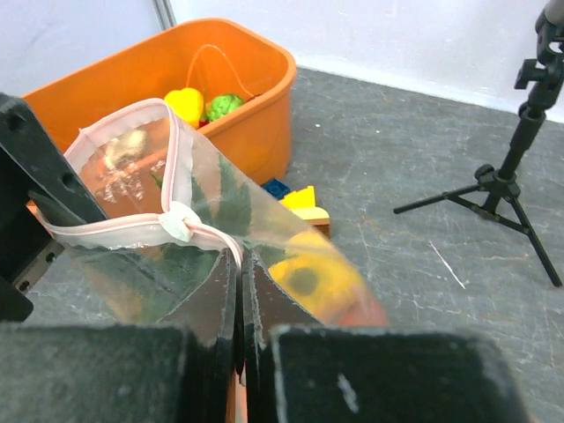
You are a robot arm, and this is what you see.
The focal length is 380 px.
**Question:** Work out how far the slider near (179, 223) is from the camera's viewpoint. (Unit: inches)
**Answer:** 5.8 inches

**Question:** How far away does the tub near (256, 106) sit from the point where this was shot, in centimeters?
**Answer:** 42.3 centimeters

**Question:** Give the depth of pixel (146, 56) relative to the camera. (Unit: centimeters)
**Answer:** 57.7 centimeters

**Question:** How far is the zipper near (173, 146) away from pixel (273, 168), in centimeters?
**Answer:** 37.4 centimeters

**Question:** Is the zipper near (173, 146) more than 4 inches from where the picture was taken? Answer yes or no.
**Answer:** yes

